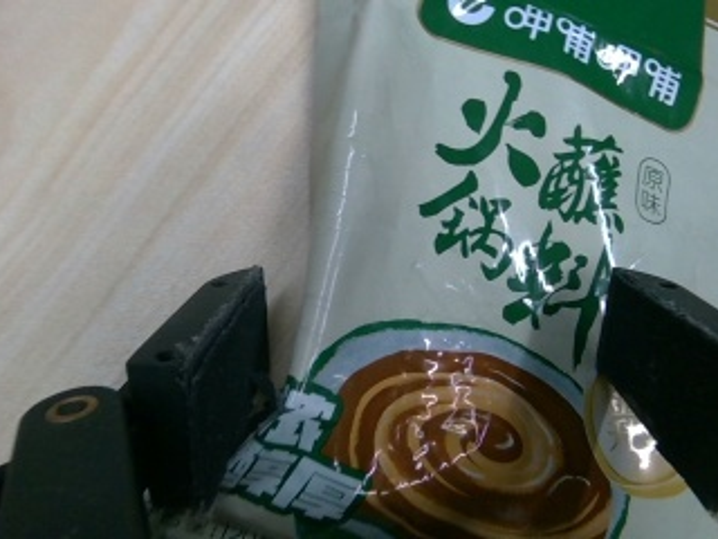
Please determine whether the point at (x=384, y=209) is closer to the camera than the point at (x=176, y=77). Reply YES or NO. YES
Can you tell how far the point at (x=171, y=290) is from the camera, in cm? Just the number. 11.3
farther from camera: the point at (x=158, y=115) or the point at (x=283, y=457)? point at (x=158, y=115)
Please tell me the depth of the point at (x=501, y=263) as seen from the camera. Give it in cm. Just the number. 9.6
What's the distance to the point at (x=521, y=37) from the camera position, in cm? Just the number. 10.9
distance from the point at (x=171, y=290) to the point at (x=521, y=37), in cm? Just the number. 9.8
